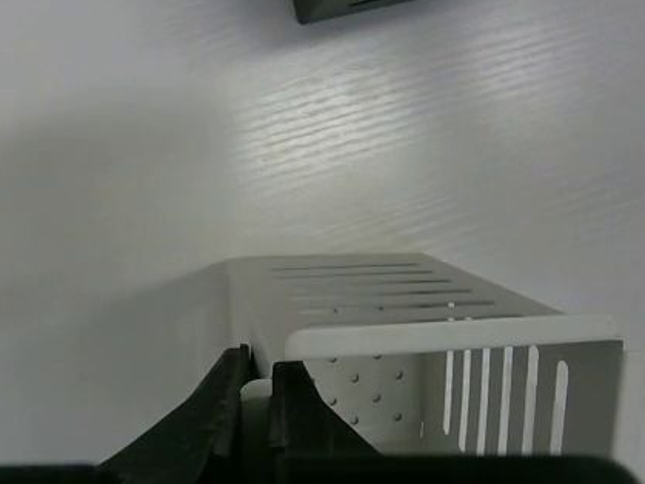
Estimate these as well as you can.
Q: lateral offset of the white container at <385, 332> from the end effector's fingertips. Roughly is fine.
right 1 inch
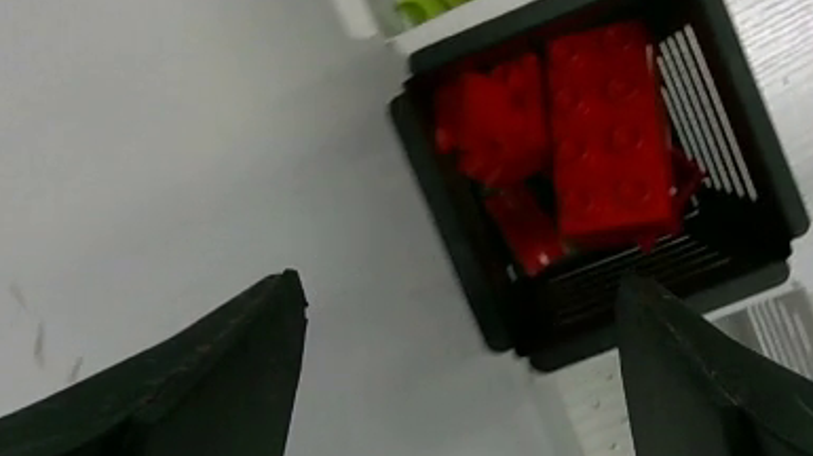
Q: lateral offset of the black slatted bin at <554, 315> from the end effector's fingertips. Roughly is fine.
right 1 inch
